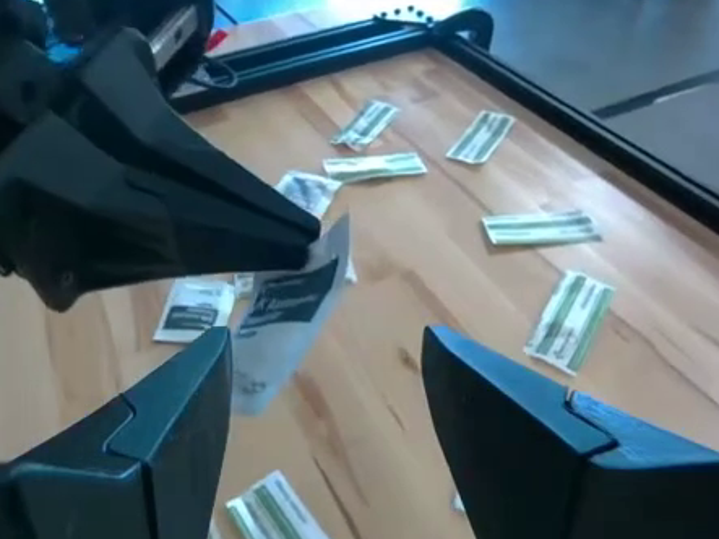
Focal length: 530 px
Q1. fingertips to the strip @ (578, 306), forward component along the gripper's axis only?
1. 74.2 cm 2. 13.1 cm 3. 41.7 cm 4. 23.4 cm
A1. 4

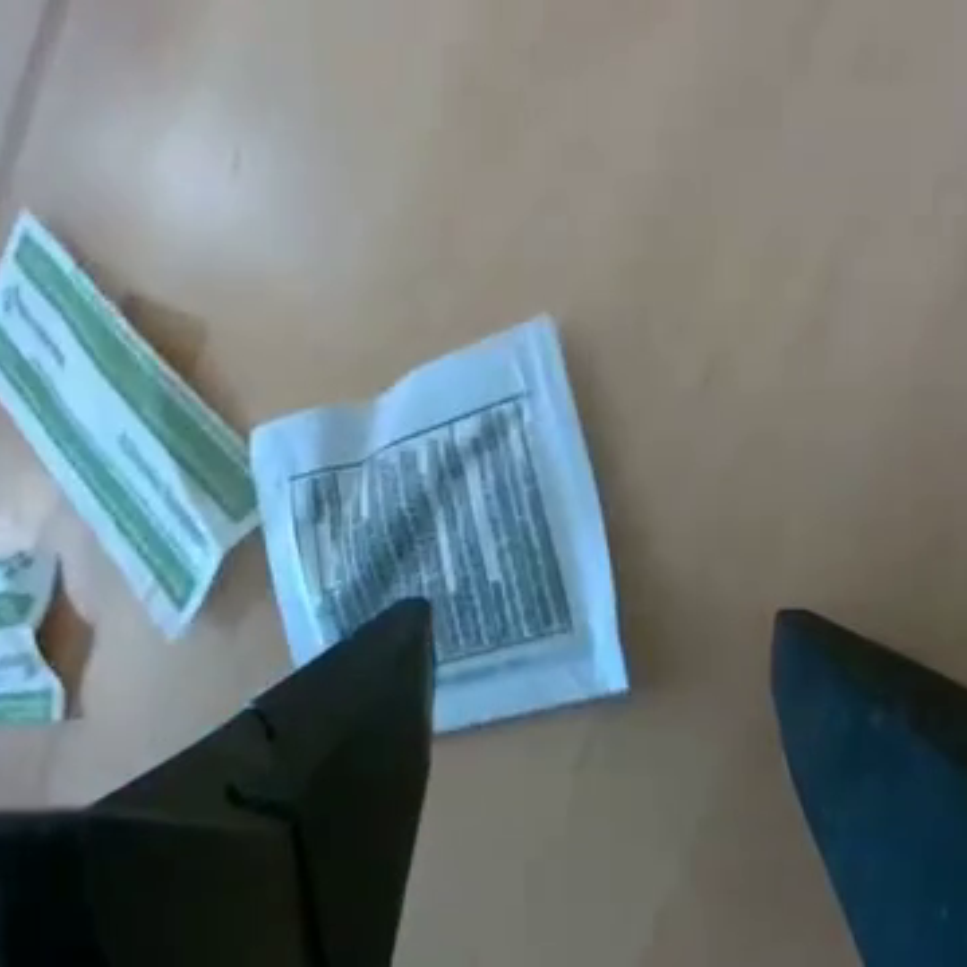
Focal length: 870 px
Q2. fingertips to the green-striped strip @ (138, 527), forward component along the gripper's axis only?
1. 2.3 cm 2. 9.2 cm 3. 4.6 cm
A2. 3

